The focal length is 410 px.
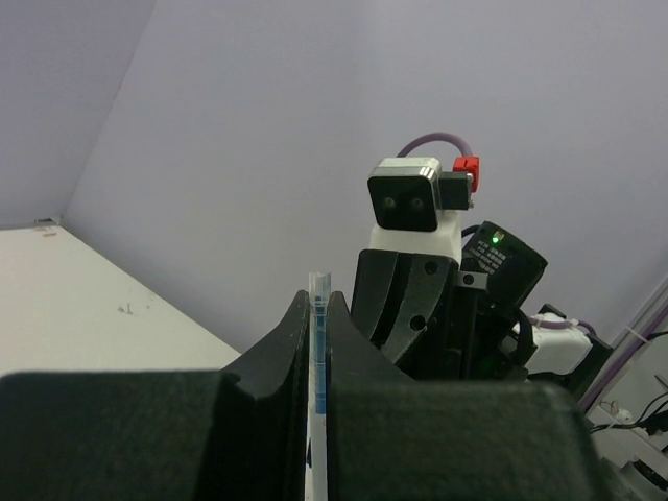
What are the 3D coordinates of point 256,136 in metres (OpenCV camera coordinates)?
(-0.158, -0.221, 0.763)

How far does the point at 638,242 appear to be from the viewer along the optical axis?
665 millimetres

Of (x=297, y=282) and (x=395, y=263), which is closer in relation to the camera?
(x=395, y=263)

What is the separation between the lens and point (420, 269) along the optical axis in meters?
0.224

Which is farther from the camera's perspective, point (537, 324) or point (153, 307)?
point (153, 307)

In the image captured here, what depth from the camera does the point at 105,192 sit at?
83.9 centimetres

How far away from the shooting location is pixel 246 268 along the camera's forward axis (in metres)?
0.803

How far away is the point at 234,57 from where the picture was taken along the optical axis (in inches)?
29.53

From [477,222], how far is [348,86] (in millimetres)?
331

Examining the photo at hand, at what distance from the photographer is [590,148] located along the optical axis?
0.658 metres

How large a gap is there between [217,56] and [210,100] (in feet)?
0.264

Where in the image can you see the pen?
[317,344]

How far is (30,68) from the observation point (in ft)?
2.036

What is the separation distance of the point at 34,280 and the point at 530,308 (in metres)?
0.823

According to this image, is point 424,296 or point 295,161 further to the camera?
point 295,161

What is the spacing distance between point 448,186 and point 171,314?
0.666m

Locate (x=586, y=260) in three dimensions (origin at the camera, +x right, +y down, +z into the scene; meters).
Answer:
(0.417, 0.011, 0.684)

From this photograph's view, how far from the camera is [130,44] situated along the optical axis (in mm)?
759
